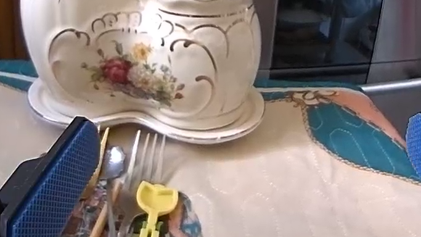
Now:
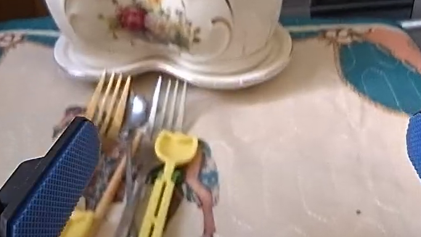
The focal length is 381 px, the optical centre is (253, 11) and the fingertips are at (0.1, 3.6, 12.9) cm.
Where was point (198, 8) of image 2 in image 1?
[183, 65]
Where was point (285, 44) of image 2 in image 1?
[258, 104]
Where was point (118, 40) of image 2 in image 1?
[98, 90]
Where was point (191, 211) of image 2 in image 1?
out of view
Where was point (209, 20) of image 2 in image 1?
[194, 78]
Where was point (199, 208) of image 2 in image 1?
out of view
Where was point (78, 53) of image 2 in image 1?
[54, 100]
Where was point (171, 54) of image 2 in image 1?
[150, 108]
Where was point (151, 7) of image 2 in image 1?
[137, 60]
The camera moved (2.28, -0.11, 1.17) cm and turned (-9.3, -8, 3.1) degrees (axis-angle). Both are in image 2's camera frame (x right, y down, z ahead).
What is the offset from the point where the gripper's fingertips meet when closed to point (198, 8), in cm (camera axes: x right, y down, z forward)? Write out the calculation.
Match in image 1: (183, 65)
Lens distortion: small
With the camera's turn undone = (183, 65) rotated by (9.3, 8, -3.1) degrees = (239, 5)
Shift in x = 239 - 198 = 41 px
Pixels from centre = 239 - 253 = -14 px
Depth = (focal length · move right - pixels from centre · move ahead) / shift = (381 · 2.28 - (-14) · 1.17) / 41 = (868.68 - (-16.38)) / 41 = 885.06 / 41 = 21.6 cm
Right of the camera = (x - centre x) · depth / focal length = (198 - 253) · 21.6 / 381 = -3.1 cm
Down from the camera = (y - centre y) · depth / focal length = (8 - 11) · 21.6 / 381 = -0.2 cm
Offset = (right, down, depth) - fingertips = (-3.1, -0.2, 21.6) - (0.1, 3.6, 12.9) = (-3.2, -3.8, 8.7) cm
Would closing now pinch that exact spot? no
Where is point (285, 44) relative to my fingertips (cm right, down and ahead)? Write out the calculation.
Match in image 1: (258, 104)
Lens distortion: small
With the camera's turn undone = (258, 104) rotated by (9.3, 8, -3.1) degrees = (314, 39)
Shift in x = 314 - 285 = 29 px
Pixels from centre = 314 - 253 = 61 px
Depth = (focal length · move right - pixels from centre · move ahead) / shift = (381 · 2.28 - 61 · 1.17) / 29 = (868.68 - 71.37) / 29 = 797.31 / 29 = 27.5 cm
Right of the camera = (x - centre x) · depth / focal length = (285 - 253) · 27.5 / 381 = 2.3 cm
Down from the camera = (y - centre y) · depth / focal length = (44 - 11) · 27.5 / 381 = 2.4 cm
Offset = (right, down, depth) - fingertips = (2.3, 2.4, 27.5) - (0.1, 3.6, 12.9) = (2.2, -1.2, 14.6) cm
Would closing now pinch that exact spot? no
